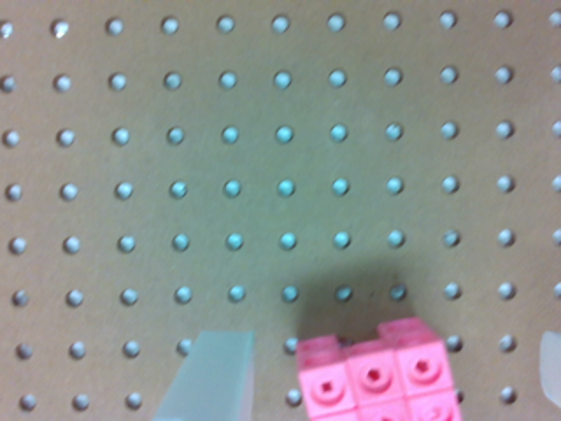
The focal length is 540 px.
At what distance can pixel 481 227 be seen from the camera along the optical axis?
0.819ft

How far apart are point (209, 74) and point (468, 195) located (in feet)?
0.431

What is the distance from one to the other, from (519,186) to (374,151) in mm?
68

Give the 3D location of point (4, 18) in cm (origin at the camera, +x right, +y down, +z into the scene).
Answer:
(-12.6, -8.7, 24.6)

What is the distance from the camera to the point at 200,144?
0.248 m

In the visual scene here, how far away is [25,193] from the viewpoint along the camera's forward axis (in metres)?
0.250

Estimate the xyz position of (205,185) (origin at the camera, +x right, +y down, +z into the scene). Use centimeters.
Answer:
(-3.5, -1.1, 24.9)

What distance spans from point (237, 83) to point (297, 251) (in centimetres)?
8.2

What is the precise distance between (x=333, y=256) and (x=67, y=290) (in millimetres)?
125

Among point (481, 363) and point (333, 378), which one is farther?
point (481, 363)

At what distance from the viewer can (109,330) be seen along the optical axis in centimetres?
25.4

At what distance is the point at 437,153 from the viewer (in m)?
0.248

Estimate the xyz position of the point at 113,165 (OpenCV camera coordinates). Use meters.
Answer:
(-0.078, -0.020, 0.249)

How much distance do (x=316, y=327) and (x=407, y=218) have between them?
6.6 centimetres

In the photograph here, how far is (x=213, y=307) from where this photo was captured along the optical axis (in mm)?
252

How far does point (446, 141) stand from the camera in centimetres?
24.8

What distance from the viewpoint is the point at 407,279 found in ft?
0.824

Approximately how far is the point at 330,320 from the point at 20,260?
0.482ft

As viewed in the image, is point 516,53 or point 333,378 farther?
point 516,53

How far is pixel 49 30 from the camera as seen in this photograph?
0.246 metres
